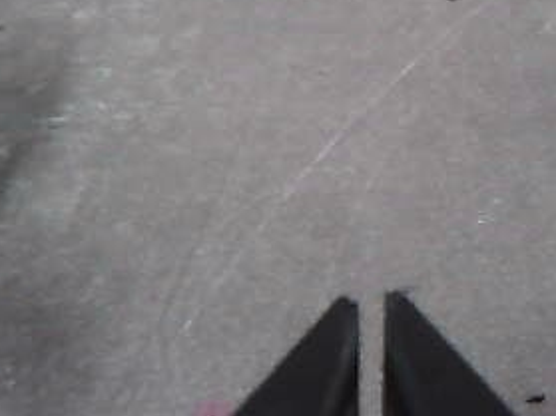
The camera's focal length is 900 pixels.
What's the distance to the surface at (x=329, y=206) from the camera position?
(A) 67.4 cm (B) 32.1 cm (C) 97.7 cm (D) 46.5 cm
B
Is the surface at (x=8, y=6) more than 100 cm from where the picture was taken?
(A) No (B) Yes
A
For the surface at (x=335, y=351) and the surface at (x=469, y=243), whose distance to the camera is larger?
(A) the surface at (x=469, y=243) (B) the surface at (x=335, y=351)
A
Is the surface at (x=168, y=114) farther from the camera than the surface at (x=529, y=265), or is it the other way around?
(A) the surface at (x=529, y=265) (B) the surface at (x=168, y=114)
B
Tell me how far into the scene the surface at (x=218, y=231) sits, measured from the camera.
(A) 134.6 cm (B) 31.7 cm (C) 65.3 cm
B
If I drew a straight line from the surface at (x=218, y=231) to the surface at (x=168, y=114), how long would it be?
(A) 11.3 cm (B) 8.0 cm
B
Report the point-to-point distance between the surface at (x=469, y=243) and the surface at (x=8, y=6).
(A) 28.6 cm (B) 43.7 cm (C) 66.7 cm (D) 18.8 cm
A
